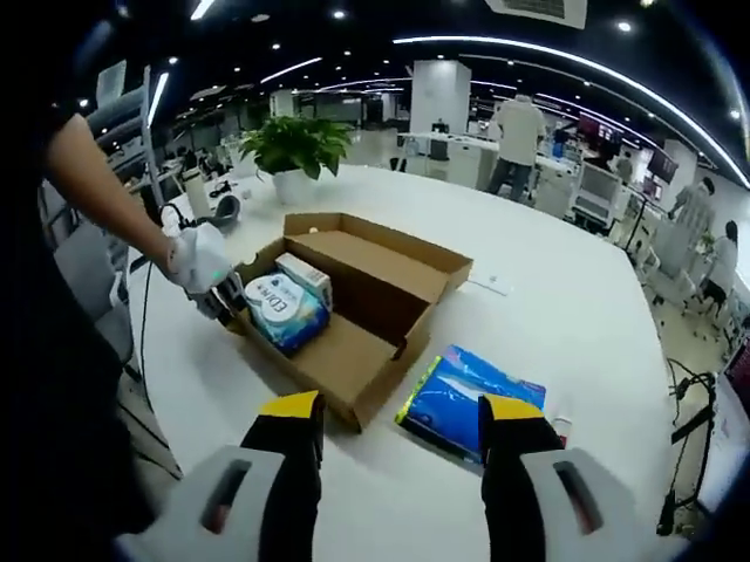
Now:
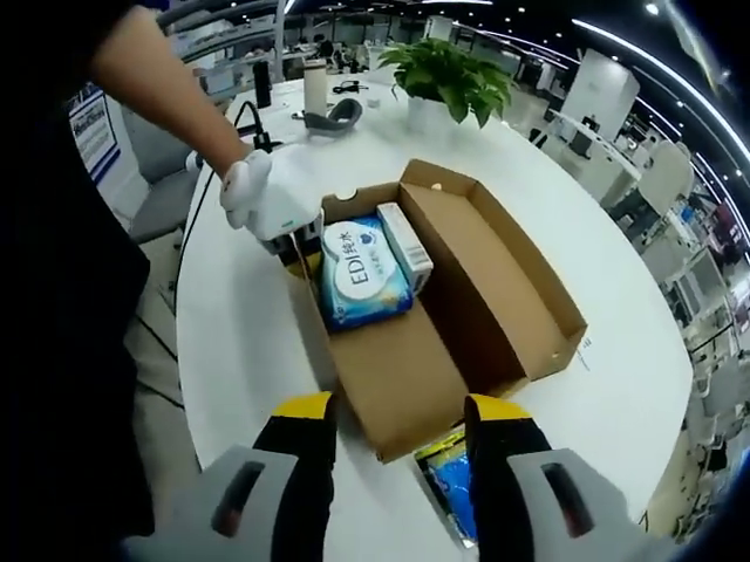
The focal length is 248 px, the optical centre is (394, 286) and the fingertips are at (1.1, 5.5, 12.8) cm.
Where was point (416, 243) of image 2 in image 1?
[311, 269]
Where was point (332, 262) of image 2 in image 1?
[257, 308]
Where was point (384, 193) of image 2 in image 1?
[276, 249]
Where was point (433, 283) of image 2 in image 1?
[339, 295]
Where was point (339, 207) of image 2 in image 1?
[248, 271]
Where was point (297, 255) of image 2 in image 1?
[230, 314]
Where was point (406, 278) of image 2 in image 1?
[314, 295]
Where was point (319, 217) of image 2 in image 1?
[236, 276]
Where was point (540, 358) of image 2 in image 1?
[439, 293]
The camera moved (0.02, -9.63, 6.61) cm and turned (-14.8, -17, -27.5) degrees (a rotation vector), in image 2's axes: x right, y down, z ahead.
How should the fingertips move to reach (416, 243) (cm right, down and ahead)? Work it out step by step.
Match in image 1: (311, 269)
Lens distortion: small
Corrected for the turn = (311, 269) rotated by (14.8, 17, 27.5) degrees = (415, 186)
Parallax in y = 186 - 243 = -57 px
Pixels from centre = 186 - 286 = -100 px
Depth = (focal length * move down - pixels from centre * move ahead) / parallax = (248 * (-9.63) - (-100) * 6.61) / (-57) = (-2388.24 - (-661)) / (-57) = -1727.24 / (-57) = 30.3 cm
Right of the camera ≈ 2.8 cm
Down from the camera ≈ -5.4 cm
Offset = (right, down, depth) - fingertips = (2.8, -5.4, 30.3) - (1.1, 5.5, 12.8) = (1.7, -10.9, 17.5) cm
Between the fingers? no
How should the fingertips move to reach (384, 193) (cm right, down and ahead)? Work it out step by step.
Match in image 1: (276, 249)
Lens distortion: too large to triangulate
Depth by eye ≈ 32.4 cm
Right of the camera ≈ -1.3 cm
Down from the camera ≈ -12.8 cm
Offset = (right, down, depth) - fingertips = (-1.3, -12.8, 32.4) - (1.1, 5.5, 12.8) = (-2.4, -18.3, 19.6) cm
Between the fingers? no
